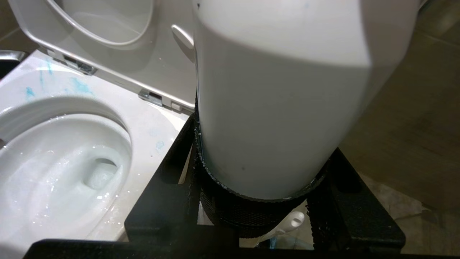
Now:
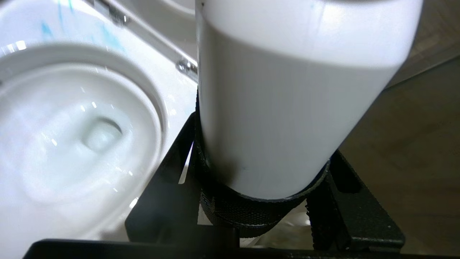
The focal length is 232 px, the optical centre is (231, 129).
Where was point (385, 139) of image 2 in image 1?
[405, 121]
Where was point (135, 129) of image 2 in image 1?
[124, 162]
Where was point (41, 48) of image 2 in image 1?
[27, 107]
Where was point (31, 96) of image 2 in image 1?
[31, 149]
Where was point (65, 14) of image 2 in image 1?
[45, 76]
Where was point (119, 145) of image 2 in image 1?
[114, 179]
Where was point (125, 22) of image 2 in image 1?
[92, 72]
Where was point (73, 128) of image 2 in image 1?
[73, 172]
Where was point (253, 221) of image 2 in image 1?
on the gripper
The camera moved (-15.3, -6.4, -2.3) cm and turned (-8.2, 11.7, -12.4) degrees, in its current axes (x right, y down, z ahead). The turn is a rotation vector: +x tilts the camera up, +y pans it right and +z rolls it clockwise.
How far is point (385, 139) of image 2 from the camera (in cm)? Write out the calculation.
In image 1: (405, 121)
Lens distortion: small
Without the rotation = (405, 121) rotated by (8.2, -11.7, 12.4) degrees = (342, 119)
Parallax in x = 342 - 385 = -43 px
Pixels from centre = 342 - 231 = 111 px
Depth = (focal length * move right - pixels from centre * move ahead) / parallax = (232 * (-15.3) - 111 * (-2.3)) / (-43) = (-3549.6 - (-255.3)) / (-43) = -3294.3 / (-43) = 76.6 cm
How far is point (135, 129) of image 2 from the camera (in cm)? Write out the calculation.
In image 1: (124, 162)
Lens distortion: small
Without the rotation = (124, 162) rotated by (8.2, -11.7, 12.4) degrees = (59, 99)
Parallax in x = 59 - 135 = -76 px
Pixels from centre = 59 - 231 = -172 px
Depth = (focal length * move right - pixels from centre * move ahead) / parallax = (232 * (-15.3) - (-172) * (-2.3)) / (-76) = (-3549.6 - 395.6) / (-76) = -3945.2 / (-76) = 51.9 cm
